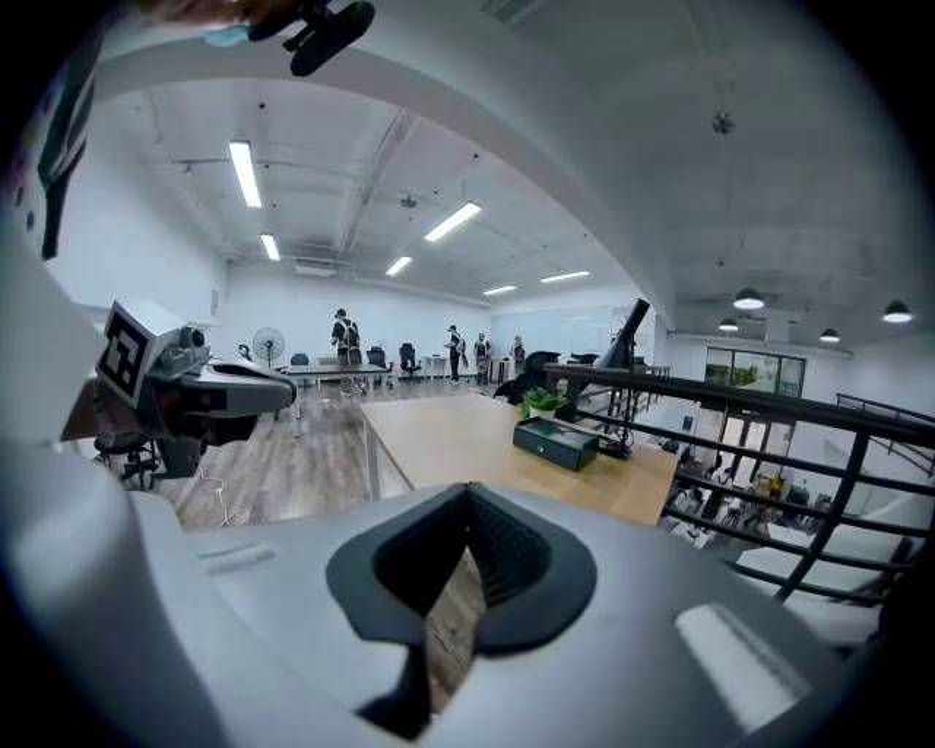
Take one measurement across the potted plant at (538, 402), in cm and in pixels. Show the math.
Actual size ~ 16.2 cm
Endpoints: (523, 401), (562, 404)
Size in the image = sqrt((562 - 523)**2 + (404 - 401)**2) = 39 px
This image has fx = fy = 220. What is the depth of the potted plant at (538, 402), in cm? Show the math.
Distance from the camera = focal length * actual size / size in the image = 220 * 16.2 / 39 = 91.4 cm
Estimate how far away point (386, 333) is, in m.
5.868
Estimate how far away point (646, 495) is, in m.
0.428
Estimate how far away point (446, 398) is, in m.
1.372
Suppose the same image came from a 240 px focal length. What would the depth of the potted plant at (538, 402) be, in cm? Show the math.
Distance from the camera = focal length * actual size / size in the image = 240 * 16.2 / 39 = 99.7 cm
